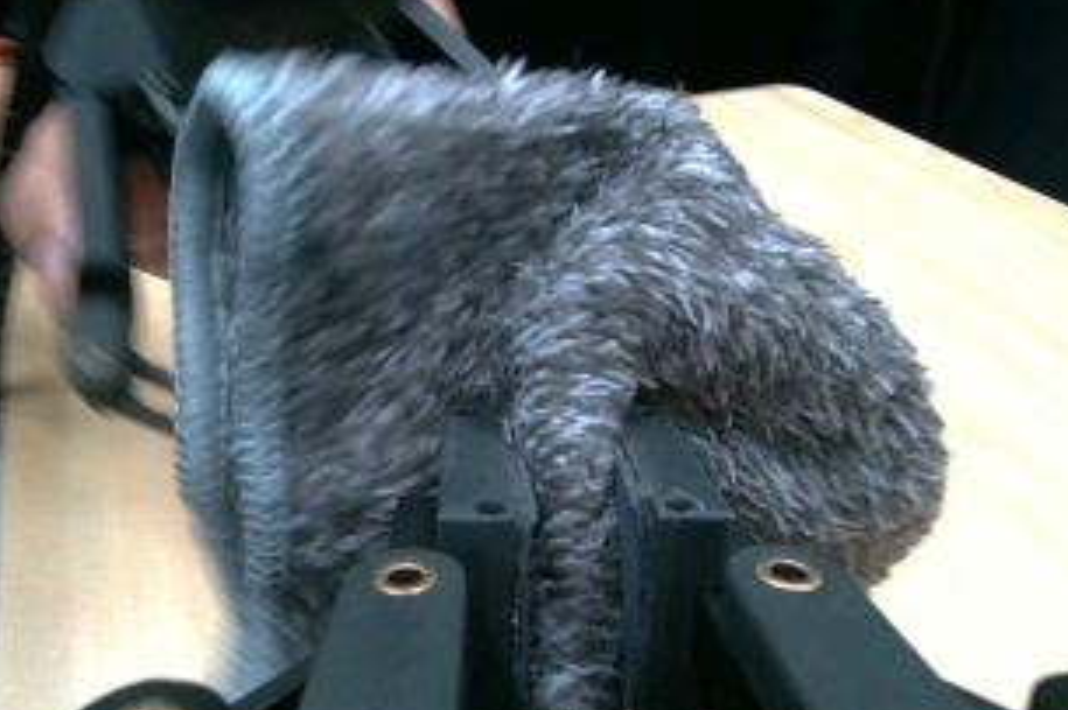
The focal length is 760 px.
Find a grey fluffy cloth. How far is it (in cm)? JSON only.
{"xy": [495, 239], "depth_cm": 9.1}
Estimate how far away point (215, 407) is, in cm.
9.5
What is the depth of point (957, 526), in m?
0.271
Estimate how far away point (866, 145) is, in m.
0.538
